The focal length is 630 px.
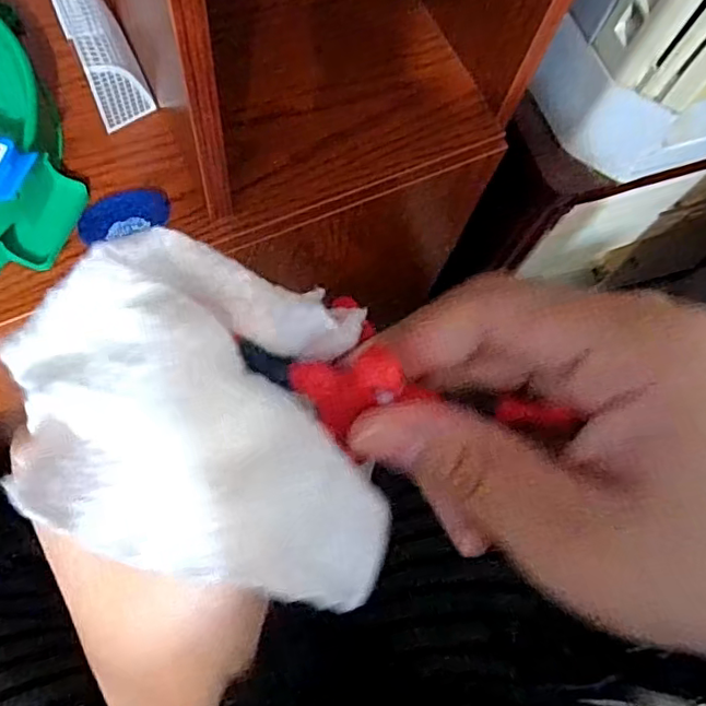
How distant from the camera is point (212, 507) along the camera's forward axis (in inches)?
4.53

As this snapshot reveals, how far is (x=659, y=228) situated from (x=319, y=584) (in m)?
0.82

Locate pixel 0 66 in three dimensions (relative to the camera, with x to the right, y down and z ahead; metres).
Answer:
(-0.280, -0.228, 0.479)

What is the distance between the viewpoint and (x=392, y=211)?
74.7 cm

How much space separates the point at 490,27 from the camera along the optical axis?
0.52 metres

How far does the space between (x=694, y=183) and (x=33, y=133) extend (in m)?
0.68

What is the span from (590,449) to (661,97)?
1.594ft

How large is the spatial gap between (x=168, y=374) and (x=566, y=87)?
1.873ft

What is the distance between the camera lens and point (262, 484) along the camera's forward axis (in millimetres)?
121

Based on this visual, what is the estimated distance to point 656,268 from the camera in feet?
3.67

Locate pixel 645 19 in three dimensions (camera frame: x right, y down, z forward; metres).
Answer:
(0.220, -0.252, 0.485)

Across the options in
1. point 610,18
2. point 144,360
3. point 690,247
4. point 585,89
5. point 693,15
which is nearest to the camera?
point 144,360

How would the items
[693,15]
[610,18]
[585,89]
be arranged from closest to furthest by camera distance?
1. [693,15]
2. [610,18]
3. [585,89]

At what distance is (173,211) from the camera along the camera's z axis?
0.50m

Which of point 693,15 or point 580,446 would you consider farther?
point 693,15

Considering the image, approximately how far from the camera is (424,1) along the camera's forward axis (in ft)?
1.93

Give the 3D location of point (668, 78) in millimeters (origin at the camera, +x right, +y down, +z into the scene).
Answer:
(246, -215, 506)

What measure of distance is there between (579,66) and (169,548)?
57.6 centimetres

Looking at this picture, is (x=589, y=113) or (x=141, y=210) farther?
(x=589, y=113)

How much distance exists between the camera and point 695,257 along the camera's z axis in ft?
3.58

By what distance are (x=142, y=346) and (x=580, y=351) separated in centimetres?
9.0

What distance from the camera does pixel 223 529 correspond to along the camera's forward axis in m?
0.12

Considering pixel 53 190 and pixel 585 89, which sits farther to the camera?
pixel 585 89
